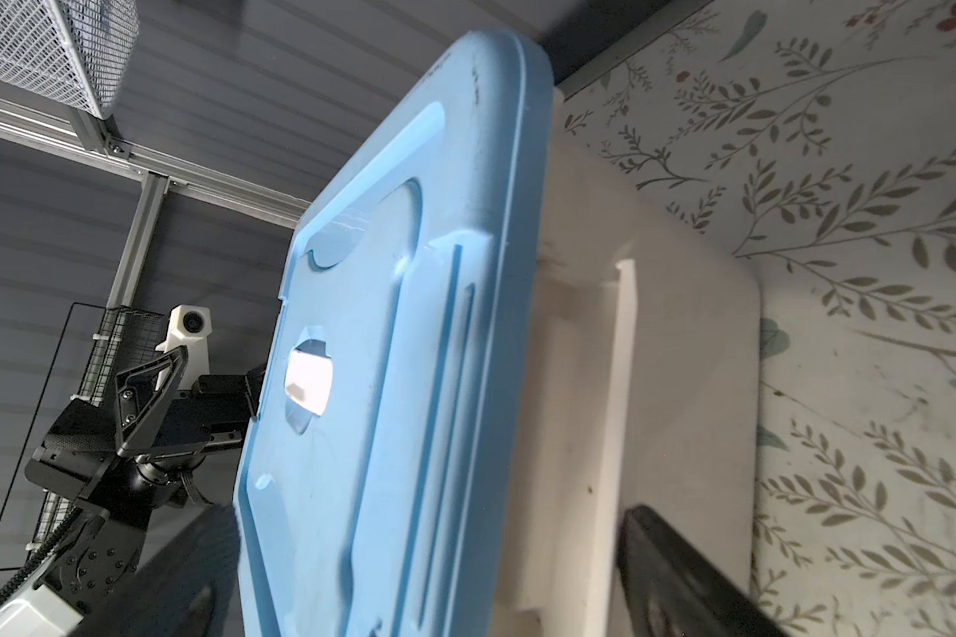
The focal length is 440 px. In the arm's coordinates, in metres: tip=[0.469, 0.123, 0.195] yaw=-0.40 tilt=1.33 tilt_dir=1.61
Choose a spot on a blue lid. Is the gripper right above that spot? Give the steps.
Blue lid: at (371, 487)
Spot straight below the gripper: (424, 530)
Gap right in the image ≈ -0.027 m
Gap up in the image ≈ 0.013 m
Image right, in the arm's axes = (cos(yaw), sin(yaw)) = (cos(-0.40), sin(-0.40)) = (0.921, -0.389)
Image up, in the arm's axes = (-sin(yaw), cos(yaw)) = (0.389, 0.921)
Move = gap right × image right + gap up × image up = -0.027 × (0.921, -0.389) + 0.013 × (0.389, 0.921) = (-0.020, 0.022) m
New position = tip + move = (0.469, 0.123) + (-0.020, 0.022) = (0.449, 0.145) m
Distance to move = √((-0.020)² + 0.022²) = 0.030 m
Lined up (within 0.02 m)? 0.030 ≥ 0.02, so no
